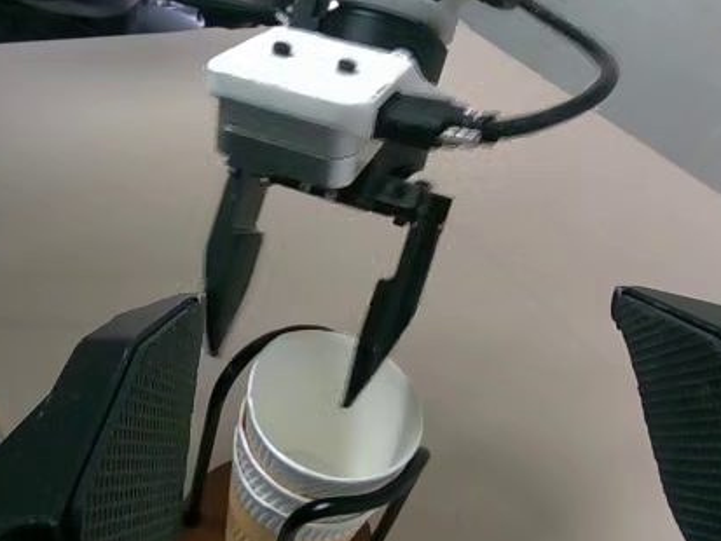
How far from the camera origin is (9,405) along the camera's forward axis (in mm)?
362

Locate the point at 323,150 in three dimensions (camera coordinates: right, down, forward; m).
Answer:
(-0.010, -0.032, 0.182)

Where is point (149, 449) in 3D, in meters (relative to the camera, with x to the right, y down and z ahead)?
(-0.024, 0.020, 0.078)

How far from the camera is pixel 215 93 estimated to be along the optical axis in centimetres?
18.4

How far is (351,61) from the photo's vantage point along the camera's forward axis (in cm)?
18.6

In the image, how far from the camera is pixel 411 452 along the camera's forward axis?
0.261 meters

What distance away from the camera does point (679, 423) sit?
0.290 feet

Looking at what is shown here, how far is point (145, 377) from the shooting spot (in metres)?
0.077

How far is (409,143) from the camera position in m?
0.183

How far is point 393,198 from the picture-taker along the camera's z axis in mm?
243

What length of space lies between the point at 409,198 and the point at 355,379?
0.239 ft

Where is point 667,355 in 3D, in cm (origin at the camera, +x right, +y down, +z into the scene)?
(4.0, 1.1, 9.1)

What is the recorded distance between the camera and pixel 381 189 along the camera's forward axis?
0.241 m

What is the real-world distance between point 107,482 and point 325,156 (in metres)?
0.129

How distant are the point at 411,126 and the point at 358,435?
0.153 metres
